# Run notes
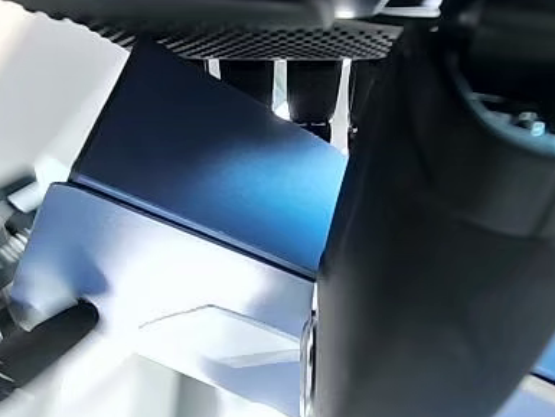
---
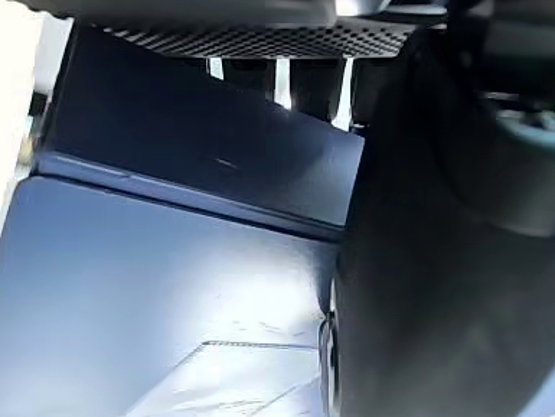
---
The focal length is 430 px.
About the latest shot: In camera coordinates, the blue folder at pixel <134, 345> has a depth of 12.8 cm.
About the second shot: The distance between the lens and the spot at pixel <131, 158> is 8.0 cm.
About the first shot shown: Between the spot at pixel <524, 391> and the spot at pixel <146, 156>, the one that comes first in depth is the spot at pixel <146, 156>.
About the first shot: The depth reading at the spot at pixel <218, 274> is 9.4 cm.
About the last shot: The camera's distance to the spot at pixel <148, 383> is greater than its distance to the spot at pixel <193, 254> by 5.2 cm.
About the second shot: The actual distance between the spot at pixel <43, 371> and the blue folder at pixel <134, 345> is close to 2.5 cm.
